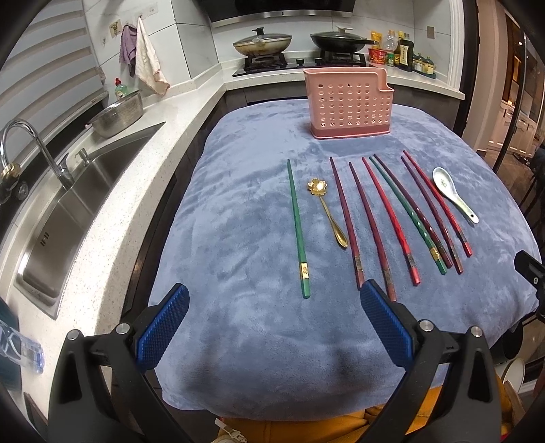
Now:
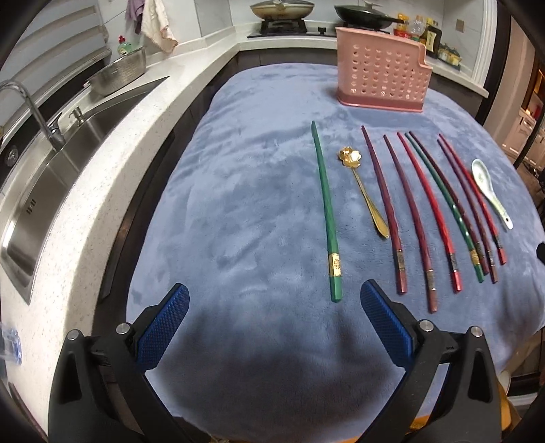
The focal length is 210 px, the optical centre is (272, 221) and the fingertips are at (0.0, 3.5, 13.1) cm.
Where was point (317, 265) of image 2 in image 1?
[291, 273]
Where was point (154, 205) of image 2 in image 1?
[164, 238]
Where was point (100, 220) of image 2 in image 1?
[123, 250]
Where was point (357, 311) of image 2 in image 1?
[323, 305]
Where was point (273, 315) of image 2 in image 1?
[259, 311]
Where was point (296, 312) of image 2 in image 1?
[277, 308]
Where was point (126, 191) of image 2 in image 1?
[142, 227]
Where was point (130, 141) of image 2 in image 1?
[140, 185]
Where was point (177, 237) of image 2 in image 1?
[186, 260]
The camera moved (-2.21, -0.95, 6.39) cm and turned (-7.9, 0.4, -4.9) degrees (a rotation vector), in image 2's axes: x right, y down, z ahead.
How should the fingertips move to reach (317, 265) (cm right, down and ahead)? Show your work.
Match in image 1: (291, 273)
Lens distortion: small
With the camera's turn undone = (291, 273) rotated by (7.9, -0.4, 4.9) degrees = (286, 244)
Parallax in x = 286 - 317 = -31 px
Pixels from centre = 286 - 272 = 14 px
Depth = (focal length * move right - pixels from centre * move ahead) / parallax = (210 * (-2.21) - 14 * 6.39) / (-31) = (-464.1 - 89.46) / (-31) = -553.56 / (-31) = 17.9 cm
Right of the camera ≈ 4.0 cm
Down from the camera ≈ 3.8 cm
Offset = (right, down, depth) - fingertips = (4.0, 3.8, 17.9) - (0.0, 3.5, 13.1) = (4.0, 0.3, 4.8) cm
If I closed now, would that point be between the fingertips? no
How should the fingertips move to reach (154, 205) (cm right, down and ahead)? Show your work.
Match in image 1: (164, 238)
Lens distortion: too large to triangulate
Depth by eye ≈ 25.8 cm
Right of the camera ≈ -16.5 cm
Down from the camera ≈ -2.2 cm
Offset = (right, down, depth) - fingertips = (-16.5, -2.2, 25.8) - (0.0, 3.5, 13.1) = (-16.5, -5.7, 12.7) cm
If I closed now, would that point be between the fingertips? no
